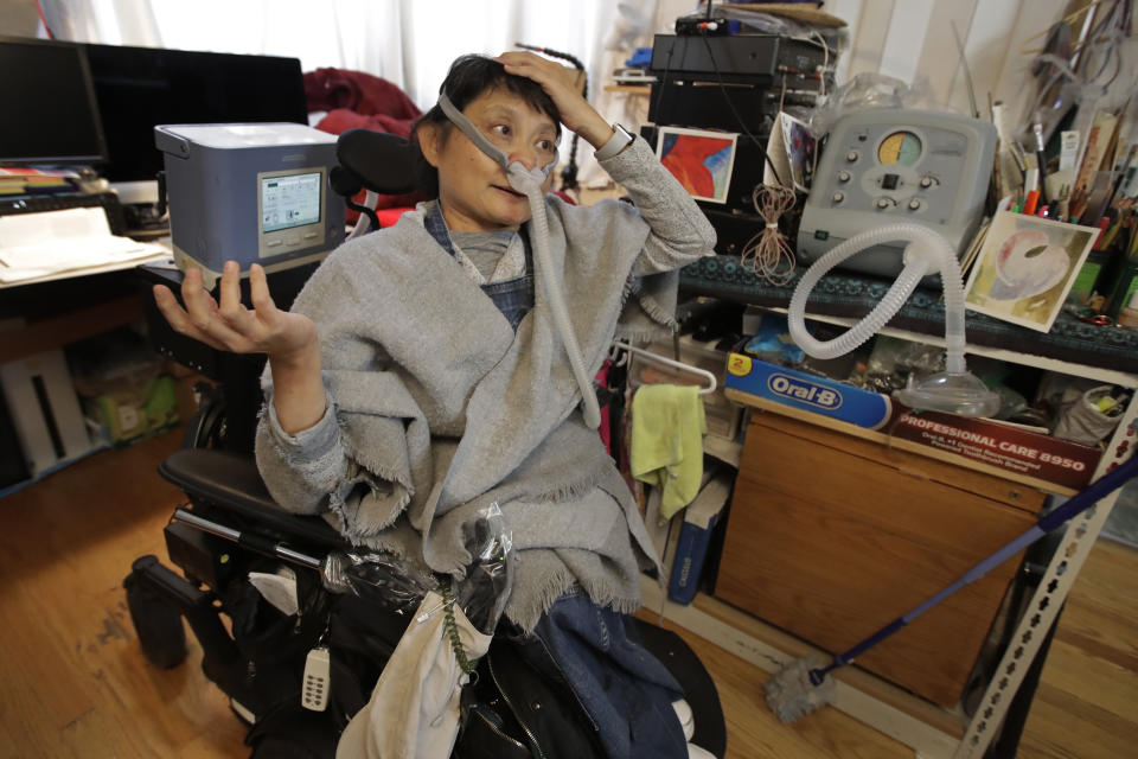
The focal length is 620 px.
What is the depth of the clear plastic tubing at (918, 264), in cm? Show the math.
Opposite edges: (788, 307), (964, 307)
Actual size: about 28.2 cm
Size in pixels = 964 - 788 = 176 px
Depth = focal length * actual size / size in pixels = 620 * 28.2 / 176 = 99.3 cm
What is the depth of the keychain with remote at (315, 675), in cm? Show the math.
Opposite edges: (319, 646), (313, 711)
Actual size: about 9.0 cm
Size in pixels = sqrt((319 - 313)^2 + (711 - 646)^2) = 65 px
Depth = focal length * actual size / size in pixels = 620 * 9.0 / 65 = 85.8 cm
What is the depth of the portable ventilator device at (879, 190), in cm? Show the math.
Opposite edges: (808, 191), (989, 191)
Actual size: about 31.5 cm
Size in pixels = 989 - 808 = 181 px
Depth = focal length * actual size / size in pixels = 620 * 31.5 / 181 = 107.9 cm
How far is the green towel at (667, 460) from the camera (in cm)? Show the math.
Opposite edges: (670, 384), (664, 520)
Actual size: about 27.9 cm
Size in pixels = sqrt((670 - 664)^2 + (520 - 384)^2) = 136 px
Depth = focal length * actual size / size in pixels = 620 * 27.9 / 136 = 127.2 cm
